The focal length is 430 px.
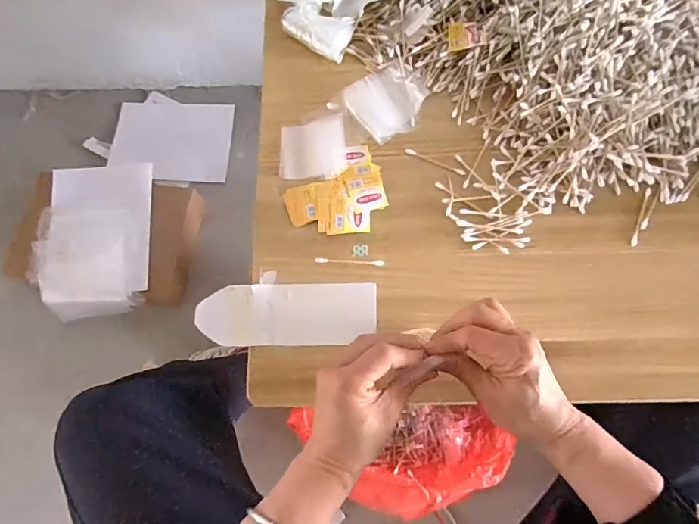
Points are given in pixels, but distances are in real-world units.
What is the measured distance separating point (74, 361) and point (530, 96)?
1.10 meters

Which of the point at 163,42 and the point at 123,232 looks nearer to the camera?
the point at 123,232

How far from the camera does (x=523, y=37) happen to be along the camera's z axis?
50.3 centimetres

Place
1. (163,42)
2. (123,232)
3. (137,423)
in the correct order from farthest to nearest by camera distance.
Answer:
(163,42) > (123,232) > (137,423)

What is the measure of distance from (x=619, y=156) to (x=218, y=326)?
47.9 cm

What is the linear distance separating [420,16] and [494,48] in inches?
3.92

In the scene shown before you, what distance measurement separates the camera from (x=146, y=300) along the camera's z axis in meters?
1.05

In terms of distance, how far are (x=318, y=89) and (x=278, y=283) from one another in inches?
10.09

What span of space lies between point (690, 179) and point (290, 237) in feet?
1.53

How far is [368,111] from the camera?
51.2 cm

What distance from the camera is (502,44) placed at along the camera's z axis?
515 mm

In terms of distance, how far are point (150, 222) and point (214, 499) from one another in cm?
74.6

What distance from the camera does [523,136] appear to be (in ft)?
1.65

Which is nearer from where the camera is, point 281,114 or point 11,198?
point 281,114

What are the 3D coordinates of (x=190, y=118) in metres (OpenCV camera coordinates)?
(-0.466, -0.419, 1.252)

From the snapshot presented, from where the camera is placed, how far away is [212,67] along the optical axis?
4.166 feet

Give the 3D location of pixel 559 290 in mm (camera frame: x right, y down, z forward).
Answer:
(228, 31, 465)

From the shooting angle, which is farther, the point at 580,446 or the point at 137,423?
the point at 137,423

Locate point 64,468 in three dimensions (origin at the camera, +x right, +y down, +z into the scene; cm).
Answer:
(-32.1, 23.2, 48.3)

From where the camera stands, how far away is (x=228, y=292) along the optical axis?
1.521ft

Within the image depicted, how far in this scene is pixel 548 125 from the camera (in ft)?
1.62

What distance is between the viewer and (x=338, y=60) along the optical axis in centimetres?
54.4

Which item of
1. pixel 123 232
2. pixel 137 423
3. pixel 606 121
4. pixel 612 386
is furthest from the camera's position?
pixel 123 232
